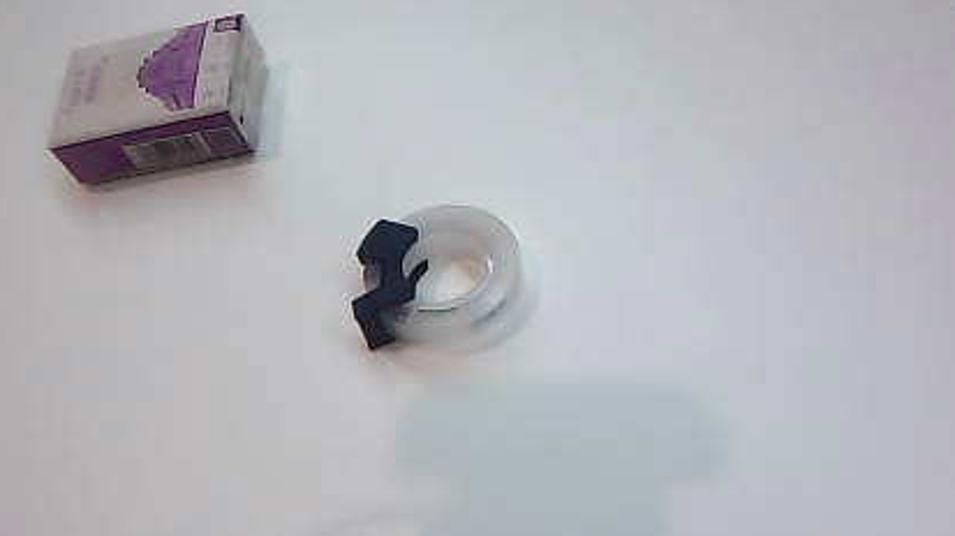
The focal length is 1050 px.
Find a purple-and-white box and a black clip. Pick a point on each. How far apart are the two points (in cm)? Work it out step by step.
Purple-and-white box: at (169, 98), depth ≈ 39.0 cm
Black clip: at (387, 243), depth ≈ 33.2 cm
Offset in the image plane ≈ 9.9 cm
Depth offset = 39.0 - 33.2 = 5.8 cm
Distance = √(offset in the image plane² + depth offset²) = √(9.9² + 5.8²) = 11.5 cm
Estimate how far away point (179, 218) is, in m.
0.393
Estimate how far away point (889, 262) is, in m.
0.293
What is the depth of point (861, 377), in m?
0.277
